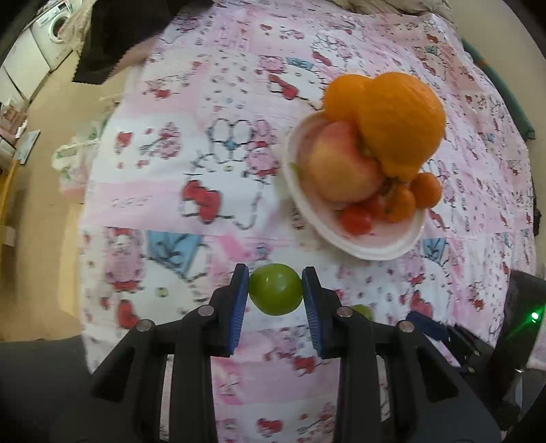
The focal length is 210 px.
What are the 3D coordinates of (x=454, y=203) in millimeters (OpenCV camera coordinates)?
(315, -25, 268)

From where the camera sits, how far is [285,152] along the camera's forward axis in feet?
0.682

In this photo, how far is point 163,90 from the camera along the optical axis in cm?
22.4

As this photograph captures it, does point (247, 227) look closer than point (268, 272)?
No

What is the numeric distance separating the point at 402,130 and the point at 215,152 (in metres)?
0.183

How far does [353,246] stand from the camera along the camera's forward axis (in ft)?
0.632

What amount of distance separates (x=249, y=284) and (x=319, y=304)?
4.7 centimetres

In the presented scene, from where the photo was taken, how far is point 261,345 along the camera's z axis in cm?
16.6

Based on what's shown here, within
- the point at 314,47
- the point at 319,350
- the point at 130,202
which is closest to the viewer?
the point at 319,350

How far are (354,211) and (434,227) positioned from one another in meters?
0.160

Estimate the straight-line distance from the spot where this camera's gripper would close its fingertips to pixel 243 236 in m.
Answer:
0.066

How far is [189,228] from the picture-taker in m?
0.177

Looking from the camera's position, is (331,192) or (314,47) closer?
(331,192)

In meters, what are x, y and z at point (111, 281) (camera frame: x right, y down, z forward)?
(-0.155, 0.061, 0.148)

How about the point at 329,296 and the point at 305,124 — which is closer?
the point at 329,296

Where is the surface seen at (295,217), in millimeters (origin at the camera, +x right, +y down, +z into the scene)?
(21, -1, 210)

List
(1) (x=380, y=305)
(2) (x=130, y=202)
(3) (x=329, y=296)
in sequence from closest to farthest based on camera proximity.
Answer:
(3) (x=329, y=296) < (2) (x=130, y=202) < (1) (x=380, y=305)

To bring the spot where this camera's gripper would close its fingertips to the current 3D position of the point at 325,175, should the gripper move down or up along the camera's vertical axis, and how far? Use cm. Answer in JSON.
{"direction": "up", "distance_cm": 7.3}

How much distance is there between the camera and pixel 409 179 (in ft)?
0.520

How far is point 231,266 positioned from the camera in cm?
17.8

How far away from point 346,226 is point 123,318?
0.800ft

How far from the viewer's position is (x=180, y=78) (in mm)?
232

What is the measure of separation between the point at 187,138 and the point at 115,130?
0.368ft

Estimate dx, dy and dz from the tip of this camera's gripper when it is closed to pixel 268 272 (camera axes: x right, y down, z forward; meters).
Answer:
(-0.003, -0.005, -0.015)

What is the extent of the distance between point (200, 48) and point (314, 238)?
1.153ft

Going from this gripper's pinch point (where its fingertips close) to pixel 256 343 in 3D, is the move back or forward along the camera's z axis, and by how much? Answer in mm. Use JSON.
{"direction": "forward", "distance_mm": 35}

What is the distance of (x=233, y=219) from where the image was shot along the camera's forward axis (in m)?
0.189
